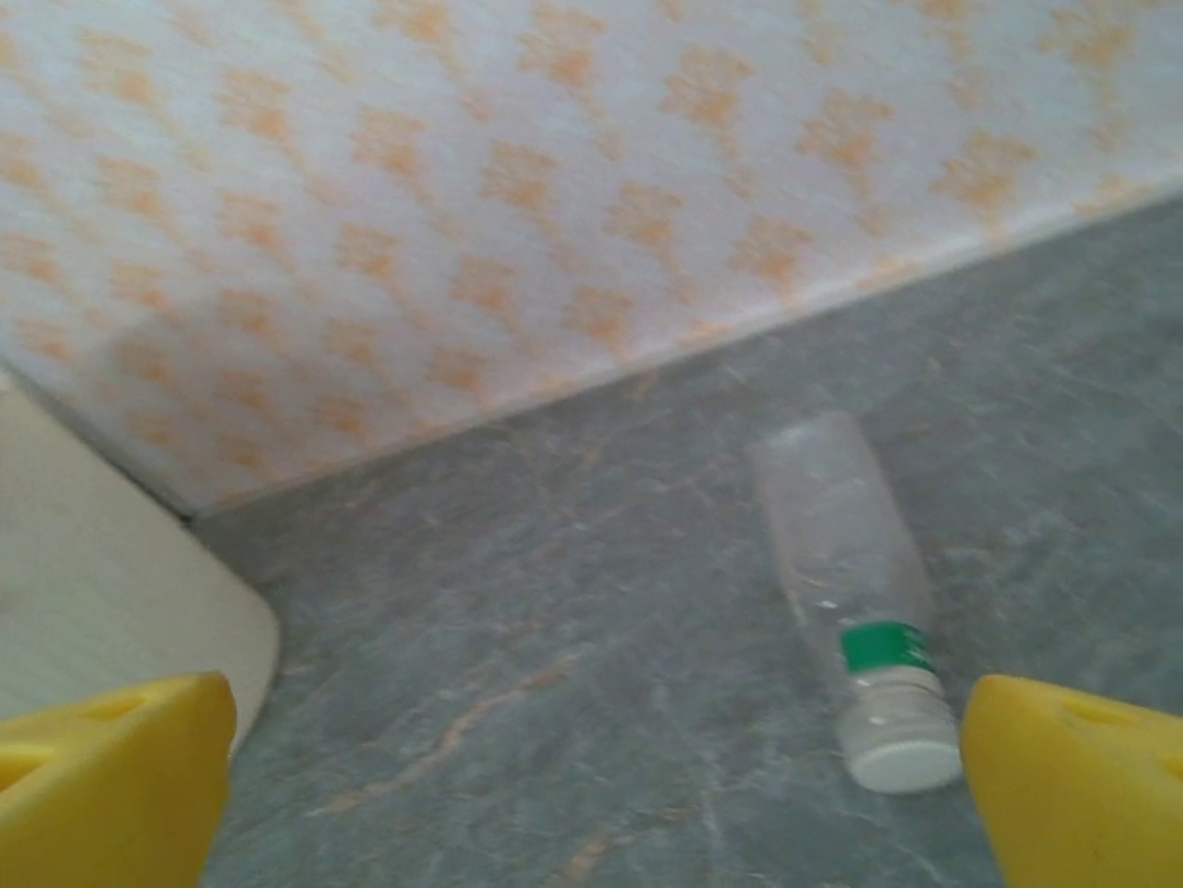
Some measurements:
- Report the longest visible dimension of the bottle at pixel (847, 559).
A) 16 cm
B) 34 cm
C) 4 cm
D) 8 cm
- A) 16 cm
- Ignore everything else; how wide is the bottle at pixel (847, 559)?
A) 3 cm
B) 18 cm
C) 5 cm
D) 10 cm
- C) 5 cm
